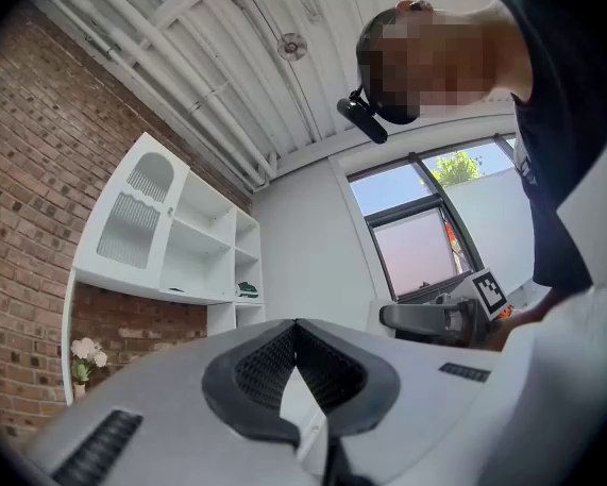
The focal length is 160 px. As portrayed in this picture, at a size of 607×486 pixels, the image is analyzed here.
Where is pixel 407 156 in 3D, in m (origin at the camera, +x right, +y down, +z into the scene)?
(1.406, -1.134, 1.783)

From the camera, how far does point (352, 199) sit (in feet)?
4.863

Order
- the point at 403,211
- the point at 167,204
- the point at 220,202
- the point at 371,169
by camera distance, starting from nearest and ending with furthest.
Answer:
1. the point at 167,204
2. the point at 220,202
3. the point at 403,211
4. the point at 371,169

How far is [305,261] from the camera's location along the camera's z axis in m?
1.435

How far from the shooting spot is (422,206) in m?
1.464

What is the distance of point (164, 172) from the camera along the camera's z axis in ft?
1.967

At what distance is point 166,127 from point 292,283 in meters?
1.767

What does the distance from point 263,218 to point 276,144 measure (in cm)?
94.5

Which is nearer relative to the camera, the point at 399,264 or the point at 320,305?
the point at 320,305

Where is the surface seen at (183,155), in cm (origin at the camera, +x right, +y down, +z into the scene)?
(-102.2, -74.4, 105.4)

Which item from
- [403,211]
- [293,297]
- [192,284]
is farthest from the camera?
[403,211]

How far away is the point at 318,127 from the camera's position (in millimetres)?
1646

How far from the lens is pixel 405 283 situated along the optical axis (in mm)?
1402

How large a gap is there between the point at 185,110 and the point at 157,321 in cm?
153.9

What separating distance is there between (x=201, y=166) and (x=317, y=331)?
1.702 m

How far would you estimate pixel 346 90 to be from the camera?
4.213 feet

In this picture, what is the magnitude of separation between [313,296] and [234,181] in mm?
1523

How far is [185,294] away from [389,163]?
2421 millimetres

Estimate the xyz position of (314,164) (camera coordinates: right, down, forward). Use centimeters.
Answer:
(13.9, -97.8, 186.2)

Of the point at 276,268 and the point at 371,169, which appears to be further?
the point at 371,169

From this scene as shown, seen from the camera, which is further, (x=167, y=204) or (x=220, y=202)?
(x=220, y=202)

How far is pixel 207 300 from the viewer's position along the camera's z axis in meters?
0.708

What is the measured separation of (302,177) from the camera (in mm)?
1844
